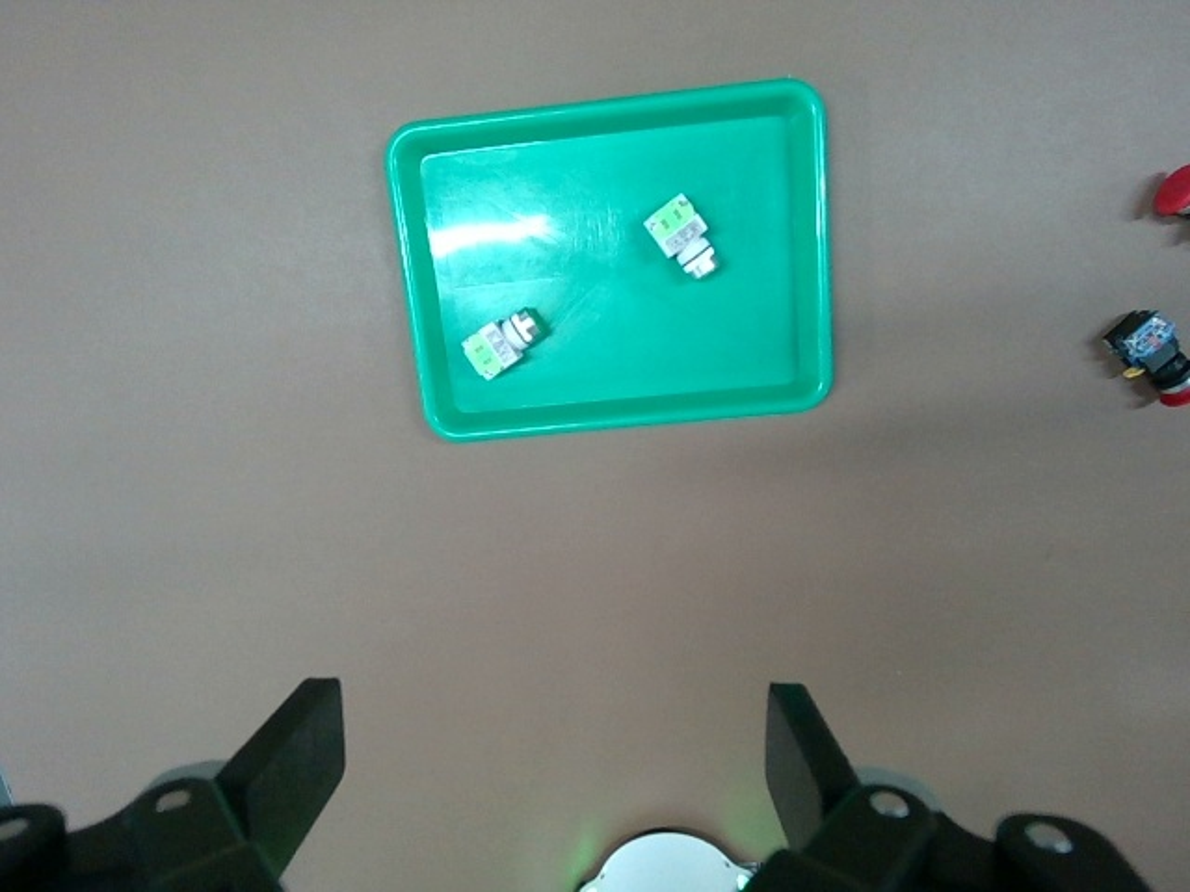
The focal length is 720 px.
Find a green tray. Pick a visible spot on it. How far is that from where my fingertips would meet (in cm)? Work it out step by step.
Where the fingertips would meet: at (555, 726), depth ≈ 16.4 cm
Green tray: at (523, 209), depth ≈ 58.3 cm
Ahead = object depth - fingertip depth = 58.3 - 16.4 = 41.9 cm
Right of the fingertips ≈ -5.2 cm
Down from the fingertips ≈ -26.1 cm
Total distance = sqrt(ahead^2 + right^2 + down^2) = sqrt(41.9^2 + (-5.2)^2 + (-26.1)^2) = 49.6 cm
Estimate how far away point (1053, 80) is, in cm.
54.8
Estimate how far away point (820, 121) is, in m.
0.538
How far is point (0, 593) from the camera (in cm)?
68.0
